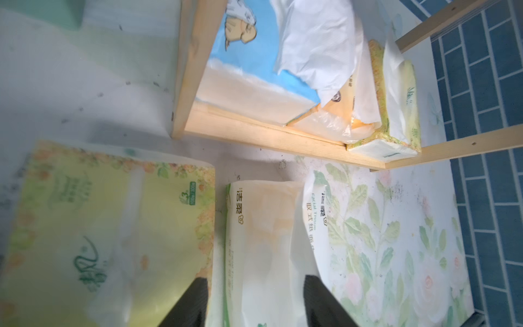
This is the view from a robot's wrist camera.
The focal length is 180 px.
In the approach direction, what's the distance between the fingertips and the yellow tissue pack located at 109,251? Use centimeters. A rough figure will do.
1 cm.
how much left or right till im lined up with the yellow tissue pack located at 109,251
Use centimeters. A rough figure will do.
Left 8 cm.
